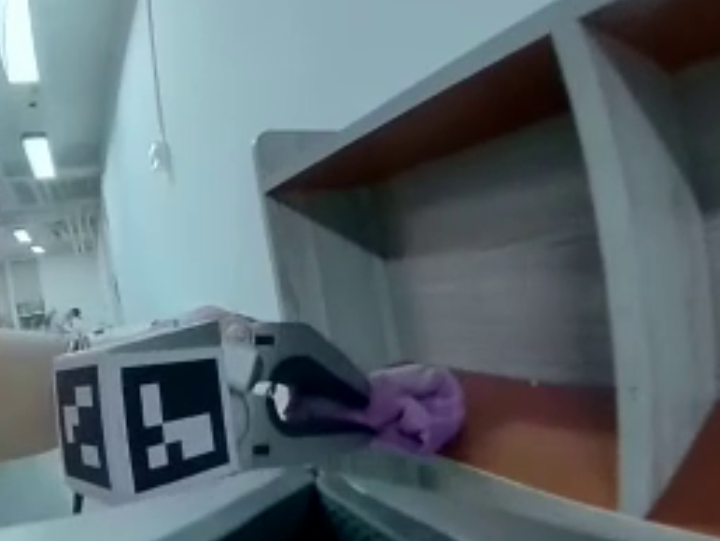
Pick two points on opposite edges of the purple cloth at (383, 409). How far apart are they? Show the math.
Real size ≈ 5.2 cm
Opposite edges: (380, 443), (389, 368)
Size in pixels = √((389 − 380)² + (443 − 368)²) = 76 px
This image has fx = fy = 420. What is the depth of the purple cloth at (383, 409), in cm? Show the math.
Distance = focal length × real size / size in pixels = 420 × 5.2 / 76 = 28.7 cm
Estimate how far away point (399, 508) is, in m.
0.09
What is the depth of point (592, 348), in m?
0.28
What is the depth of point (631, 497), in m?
0.14
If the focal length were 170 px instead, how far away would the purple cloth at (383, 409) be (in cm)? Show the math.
Distance = focal length × real size / size in pixels = 170 × 5.2 / 76 = 11.6 cm
